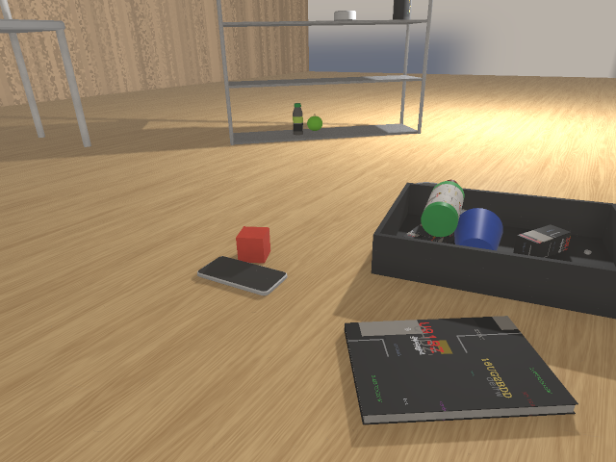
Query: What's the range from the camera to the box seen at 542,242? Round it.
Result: From where the picture was taken, the box seen at 542,242 is about 73 cm away.
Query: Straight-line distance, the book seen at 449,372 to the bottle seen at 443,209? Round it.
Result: The 3D distance between the book seen at 449,372 and the bottle seen at 443,209 comes to 32 cm.
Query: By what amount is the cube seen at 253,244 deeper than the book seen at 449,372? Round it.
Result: In this image, the cube seen at 253,244 is behind the book seen at 449,372 by roughly 27 cm.
